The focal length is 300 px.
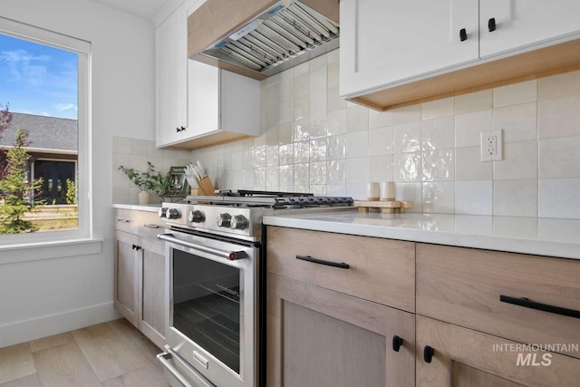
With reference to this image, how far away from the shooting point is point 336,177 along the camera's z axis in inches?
68.8

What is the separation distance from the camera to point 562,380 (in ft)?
1.88

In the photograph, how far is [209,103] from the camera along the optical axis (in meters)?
2.10

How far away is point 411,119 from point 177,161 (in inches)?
90.8

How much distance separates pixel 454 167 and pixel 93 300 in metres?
2.78

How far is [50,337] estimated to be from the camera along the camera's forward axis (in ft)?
7.32

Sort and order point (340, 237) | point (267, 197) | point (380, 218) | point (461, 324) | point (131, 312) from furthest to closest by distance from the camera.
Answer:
point (131, 312) → point (267, 197) → point (380, 218) → point (340, 237) → point (461, 324)

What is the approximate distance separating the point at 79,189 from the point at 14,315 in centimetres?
100

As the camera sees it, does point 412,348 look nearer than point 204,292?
Yes

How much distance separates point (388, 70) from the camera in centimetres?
116

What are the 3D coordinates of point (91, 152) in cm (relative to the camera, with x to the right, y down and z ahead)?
(-164, -34, 249)

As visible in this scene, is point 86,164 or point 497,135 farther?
point 86,164

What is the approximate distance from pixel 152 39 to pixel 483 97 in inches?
111

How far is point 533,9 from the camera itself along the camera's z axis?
849 mm

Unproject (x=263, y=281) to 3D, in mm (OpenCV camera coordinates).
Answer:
(-105, 344, 1176)

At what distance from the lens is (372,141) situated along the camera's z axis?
5.20 feet

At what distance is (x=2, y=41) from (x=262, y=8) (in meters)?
2.17

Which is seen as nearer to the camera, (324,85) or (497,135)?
(497,135)

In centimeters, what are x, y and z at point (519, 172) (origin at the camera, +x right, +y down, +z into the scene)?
(88, -8, 115)

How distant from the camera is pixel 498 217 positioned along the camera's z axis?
115cm

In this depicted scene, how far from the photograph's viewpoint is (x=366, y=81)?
1.22 m

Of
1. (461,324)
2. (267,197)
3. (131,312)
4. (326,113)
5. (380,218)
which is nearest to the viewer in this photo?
(461,324)

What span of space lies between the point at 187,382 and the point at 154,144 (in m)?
2.12
